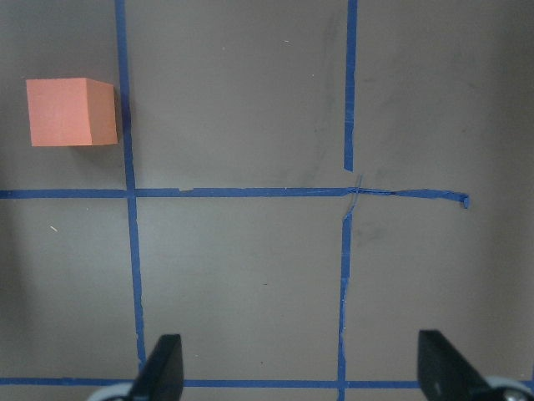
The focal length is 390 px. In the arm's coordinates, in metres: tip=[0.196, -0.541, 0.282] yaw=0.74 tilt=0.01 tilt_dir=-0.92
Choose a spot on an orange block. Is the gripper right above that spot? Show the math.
Orange block: pixel (71, 111)
Where the gripper would land: (281, 223)
Offset right in the picture ≈ -0.200 m
Offset up in the picture ≈ 0.125 m
Picture right, in the arm's axes = (cos(yaw), sin(yaw)) = (cos(0.74), sin(0.74)) = (0.738, 0.674)
Picture up, in the arm's axes = (-sin(yaw), cos(yaw)) = (-0.674, 0.738)
Move = offset right · picture right + offset up · picture up = -0.200 · (0.738, 0.674) + 0.125 · (-0.674, 0.738) = (-0.232, -0.043) m
Goal = tip + move = (0.196, -0.541) + (-0.232, -0.043) = (-0.036, -0.584) m
Distance to move = √((-0.232)² + (-0.043)²) = 0.236 m
Lined up (within 0.02 m)? 0.236 ≥ 0.02, so no
